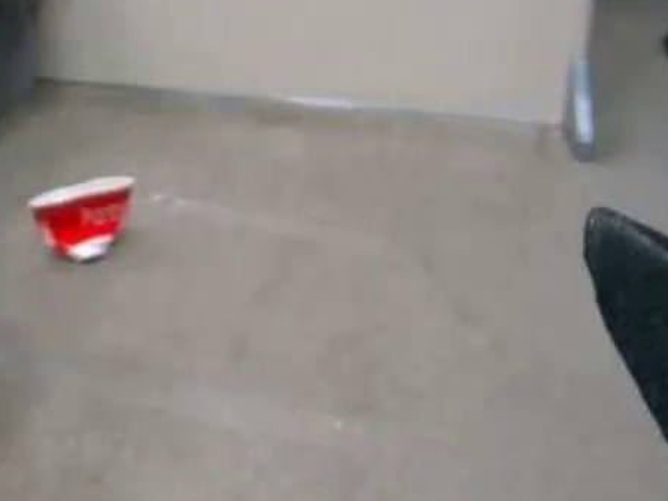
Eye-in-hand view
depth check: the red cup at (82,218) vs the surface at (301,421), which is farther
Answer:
the red cup at (82,218)
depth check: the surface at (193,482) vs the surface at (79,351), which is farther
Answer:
the surface at (79,351)
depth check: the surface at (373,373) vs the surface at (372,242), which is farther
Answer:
the surface at (372,242)
